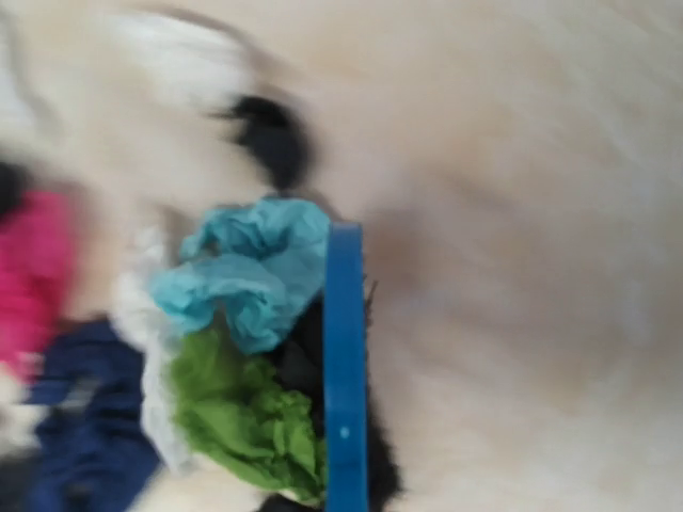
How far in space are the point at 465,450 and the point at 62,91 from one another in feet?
0.660

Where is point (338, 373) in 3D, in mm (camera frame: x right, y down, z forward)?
(1, 25, 113)

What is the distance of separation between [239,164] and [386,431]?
0.109 m

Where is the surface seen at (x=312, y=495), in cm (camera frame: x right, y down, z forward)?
(-0.8, 7.6, 16.4)

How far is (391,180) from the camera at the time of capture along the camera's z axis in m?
0.192

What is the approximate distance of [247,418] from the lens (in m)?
0.159

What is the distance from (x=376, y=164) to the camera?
0.192 metres

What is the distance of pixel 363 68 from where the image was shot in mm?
192

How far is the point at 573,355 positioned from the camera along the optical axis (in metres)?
0.196

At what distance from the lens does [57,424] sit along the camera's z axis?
179 millimetres

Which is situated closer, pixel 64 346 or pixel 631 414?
pixel 64 346

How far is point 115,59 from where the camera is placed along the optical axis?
0.187 meters

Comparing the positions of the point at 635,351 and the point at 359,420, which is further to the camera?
the point at 635,351

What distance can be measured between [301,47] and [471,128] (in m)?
0.069

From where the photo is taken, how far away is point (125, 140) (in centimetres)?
18.7

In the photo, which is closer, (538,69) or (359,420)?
(359,420)

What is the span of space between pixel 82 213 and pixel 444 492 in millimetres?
168

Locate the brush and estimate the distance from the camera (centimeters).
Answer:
(344, 374), 11.3 centimeters
